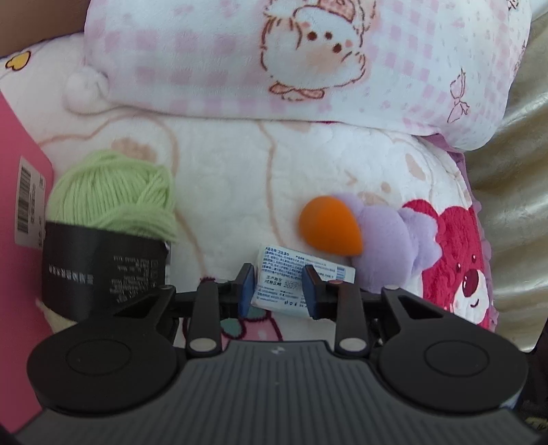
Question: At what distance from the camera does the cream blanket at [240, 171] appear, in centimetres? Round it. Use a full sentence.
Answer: Looking through the camera, the cream blanket at [240, 171] is about 19 cm away.

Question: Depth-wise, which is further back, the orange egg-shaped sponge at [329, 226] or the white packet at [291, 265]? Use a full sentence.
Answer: Ranking the orange egg-shaped sponge at [329, 226] and the white packet at [291, 265] by depth, the farther comes out as the orange egg-shaped sponge.

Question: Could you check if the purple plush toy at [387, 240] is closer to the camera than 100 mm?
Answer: nope

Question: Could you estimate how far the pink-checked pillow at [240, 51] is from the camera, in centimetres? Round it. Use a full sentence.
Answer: The pink-checked pillow at [240, 51] lies at roughly 15 cm from the camera.

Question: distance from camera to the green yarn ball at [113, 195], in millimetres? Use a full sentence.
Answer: The green yarn ball at [113, 195] is at a depth of 95 mm.

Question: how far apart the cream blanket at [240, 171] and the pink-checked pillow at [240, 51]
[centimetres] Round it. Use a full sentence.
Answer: Between the cream blanket at [240, 171] and the pink-checked pillow at [240, 51], the distance is 9 cm.

